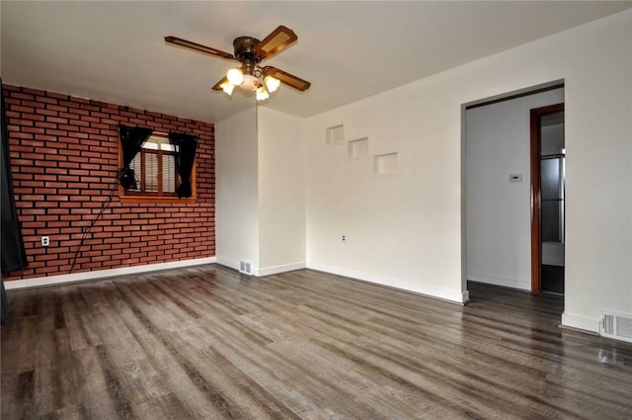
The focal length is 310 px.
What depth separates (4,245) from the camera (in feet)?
10.8

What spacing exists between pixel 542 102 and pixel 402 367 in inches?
152

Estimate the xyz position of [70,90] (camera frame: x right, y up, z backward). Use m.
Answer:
(-3.38, 1.65, -4.23)

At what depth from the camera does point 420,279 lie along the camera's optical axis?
3.89 metres

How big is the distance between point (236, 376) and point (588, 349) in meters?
2.66

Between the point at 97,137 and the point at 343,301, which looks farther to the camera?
the point at 97,137

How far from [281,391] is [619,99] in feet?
11.3

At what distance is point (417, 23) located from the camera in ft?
8.63

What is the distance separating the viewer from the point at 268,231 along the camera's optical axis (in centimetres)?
500

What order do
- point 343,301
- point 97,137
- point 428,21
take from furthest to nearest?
point 97,137
point 343,301
point 428,21

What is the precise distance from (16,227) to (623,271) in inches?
236

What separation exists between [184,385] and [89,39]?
10.3 feet

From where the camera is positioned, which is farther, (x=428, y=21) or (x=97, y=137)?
(x=97, y=137)

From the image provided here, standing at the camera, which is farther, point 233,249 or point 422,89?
point 233,249

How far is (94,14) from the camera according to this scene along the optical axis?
2.49 metres

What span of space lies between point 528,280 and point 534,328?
153 centimetres

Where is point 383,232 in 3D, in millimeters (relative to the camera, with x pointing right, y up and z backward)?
(948, -318, -4305)

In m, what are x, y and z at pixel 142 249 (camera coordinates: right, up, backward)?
(-2.89, -0.66, -5.12)

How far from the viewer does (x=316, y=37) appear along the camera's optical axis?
112 inches

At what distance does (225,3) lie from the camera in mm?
2348

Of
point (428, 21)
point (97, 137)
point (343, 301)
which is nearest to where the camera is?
point (428, 21)

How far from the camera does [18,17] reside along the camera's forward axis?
252 centimetres

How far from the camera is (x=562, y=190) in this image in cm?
566
